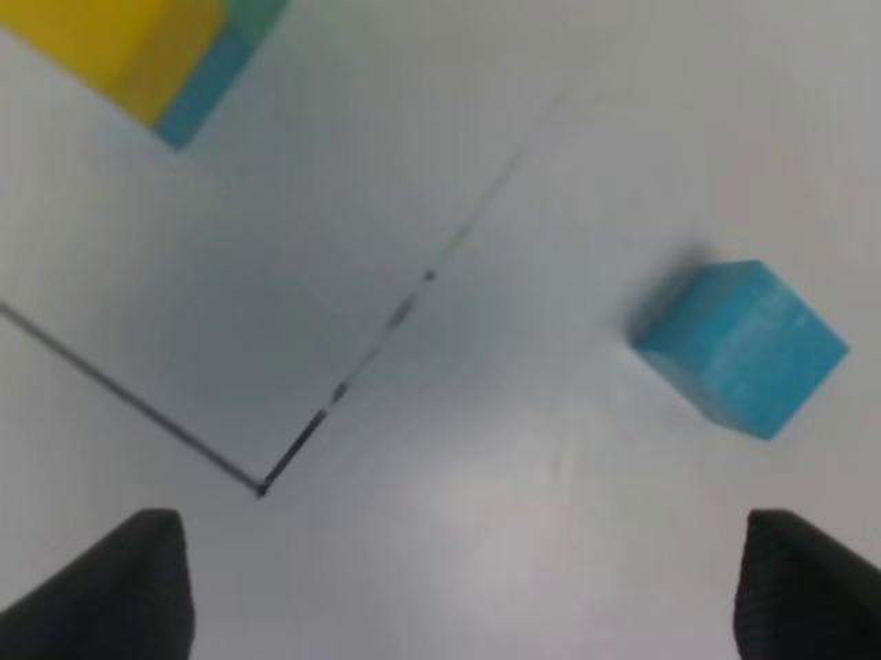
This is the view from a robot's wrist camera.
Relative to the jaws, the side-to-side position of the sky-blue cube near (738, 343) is 8.7 centimetres right.
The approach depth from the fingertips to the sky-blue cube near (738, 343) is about 13.4 centimetres.
